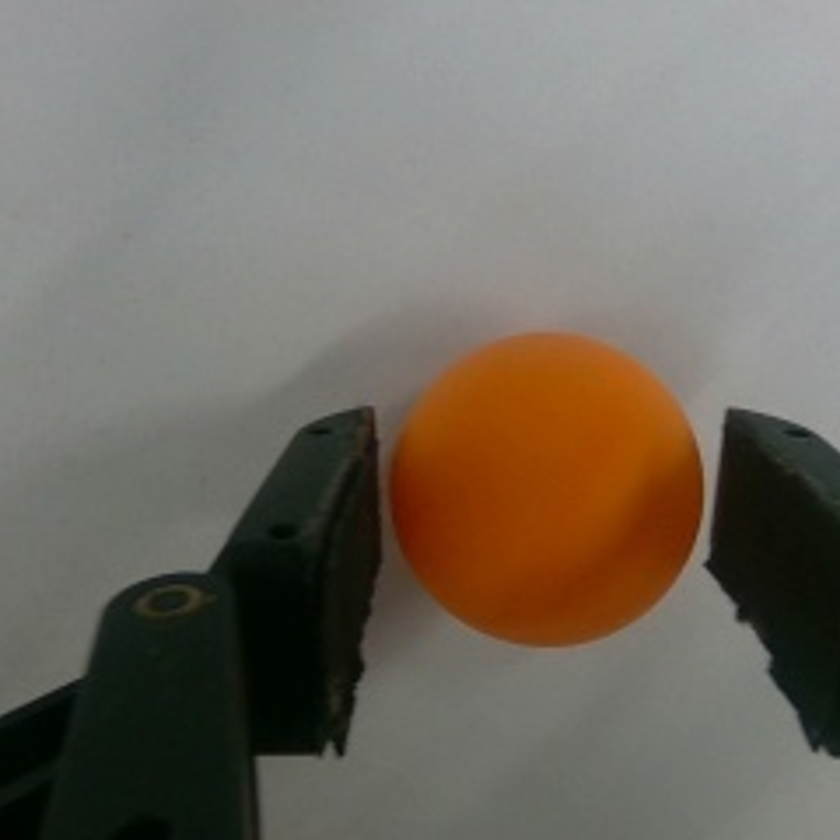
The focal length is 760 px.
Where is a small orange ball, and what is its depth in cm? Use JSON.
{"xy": [547, 484], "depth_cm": 7.9}
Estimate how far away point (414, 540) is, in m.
0.09
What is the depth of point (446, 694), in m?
0.13
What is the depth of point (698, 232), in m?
0.13
